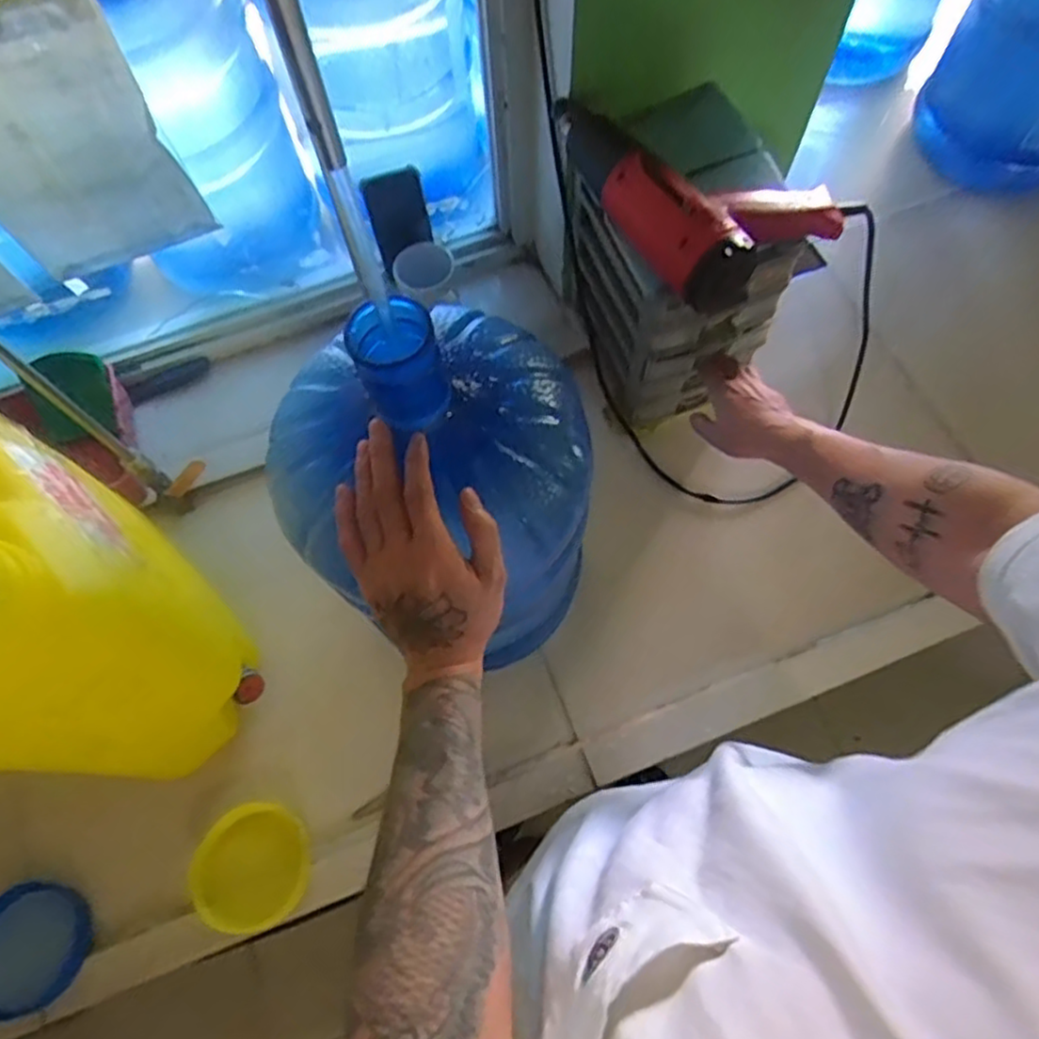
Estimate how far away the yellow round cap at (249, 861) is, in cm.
74.0
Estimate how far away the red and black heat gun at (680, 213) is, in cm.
67.3
